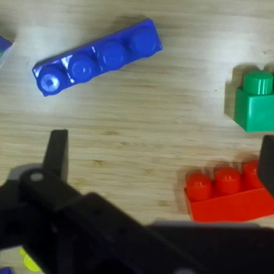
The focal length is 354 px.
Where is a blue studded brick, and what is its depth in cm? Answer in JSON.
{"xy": [98, 54], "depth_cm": 33.9}
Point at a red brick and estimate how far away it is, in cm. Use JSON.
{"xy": [229, 206], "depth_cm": 40.7}
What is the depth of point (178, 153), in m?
0.41
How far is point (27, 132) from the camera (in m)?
0.40
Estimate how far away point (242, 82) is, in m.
0.39
